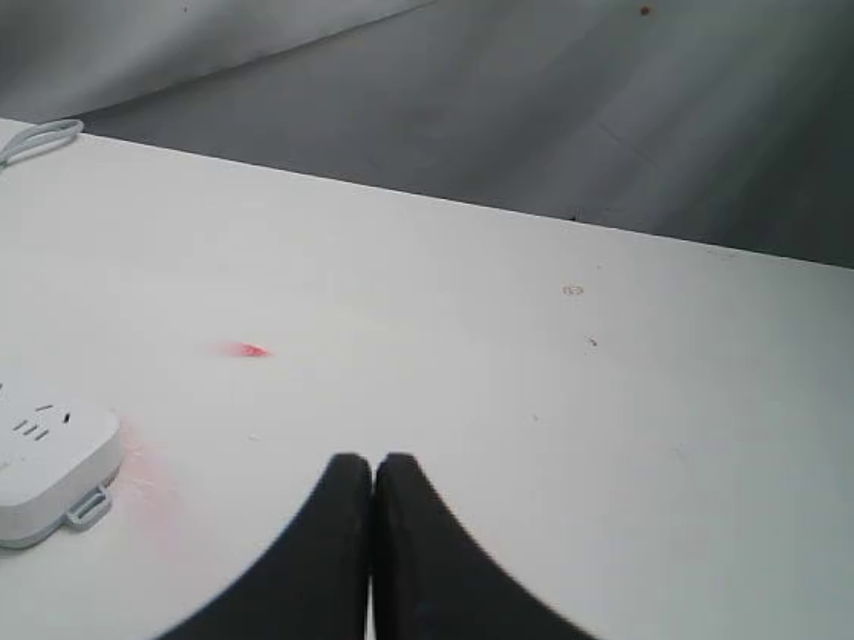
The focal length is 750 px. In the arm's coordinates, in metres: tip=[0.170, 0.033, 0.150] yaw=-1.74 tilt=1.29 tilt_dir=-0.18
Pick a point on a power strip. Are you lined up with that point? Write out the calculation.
Power strip: at (8, 458)
Spot straight below the gripper: below the picture
Gap right in the picture ≈ -0.138 m
Gap up in the picture ≈ 0.151 m
Picture right, in the arm's axes = (cos(yaw), sin(yaw)) = (cos(-1.74), sin(-1.74)) = (-0.168, -0.986)
Picture up, in the arm's axes = (-sin(yaw), cos(yaw)) = (0.986, -0.168)
Move = gap right × picture right + gap up × picture up = -0.138 × (-0.168, -0.986) + 0.151 × (0.986, -0.168) = (0.172, 0.111) m
Target = tip + move = (0.170, 0.033) + (0.172, 0.111) = (0.342, 0.144) m
Length of the move = √(0.172² + 0.111²) = 0.205 m
Lined up (within 0.02 m)? 0.205 ≥ 0.02, so no
